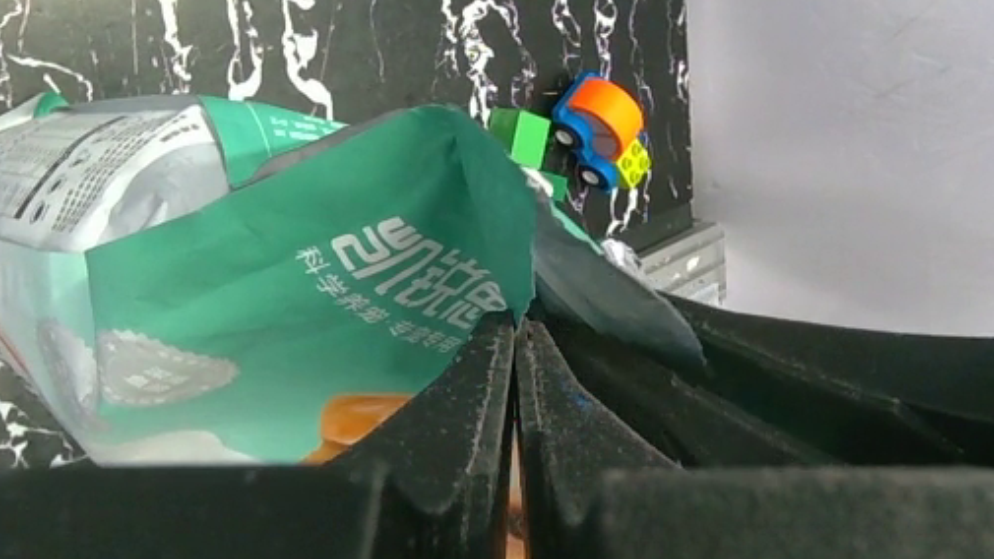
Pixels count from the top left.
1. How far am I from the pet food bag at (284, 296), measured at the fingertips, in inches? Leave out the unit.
2.2
